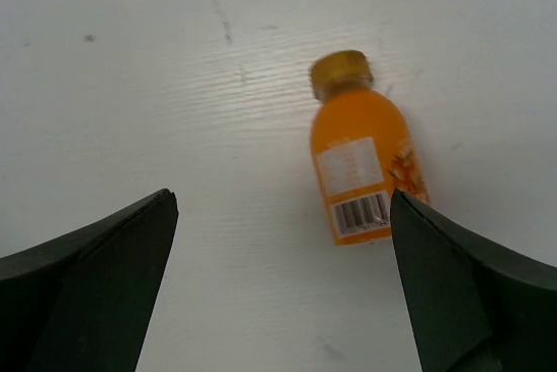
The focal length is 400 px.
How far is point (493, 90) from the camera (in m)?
0.269
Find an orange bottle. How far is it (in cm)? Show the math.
Location: (361, 143)
Edge pixels: (335, 52), (386, 237)
Size in the image = sqrt((386 - 335)**2 + (237 - 52)**2) = 192 px
Real size ~ 12.0 cm
Distance from the camera = focal length * real size / size in the image = 400 * 12.0 / 192 = 25.0 cm
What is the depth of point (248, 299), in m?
0.310
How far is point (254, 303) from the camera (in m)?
0.310
